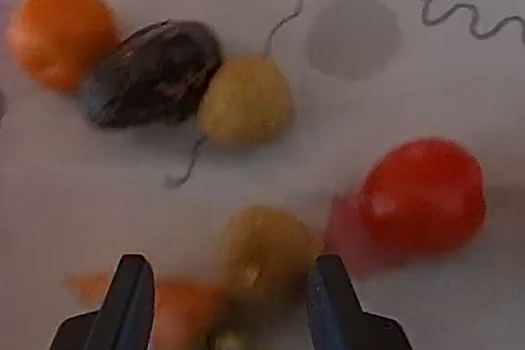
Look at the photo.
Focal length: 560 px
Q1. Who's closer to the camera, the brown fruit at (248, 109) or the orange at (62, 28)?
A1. Looks like the brown fruit.

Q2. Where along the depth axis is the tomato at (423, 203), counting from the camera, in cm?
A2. Somewhere near 12.0 centimeters.

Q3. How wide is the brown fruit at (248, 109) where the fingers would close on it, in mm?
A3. About 27 millimeters.

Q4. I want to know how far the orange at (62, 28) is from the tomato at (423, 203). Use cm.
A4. That's roughly 12.8 centimeters.

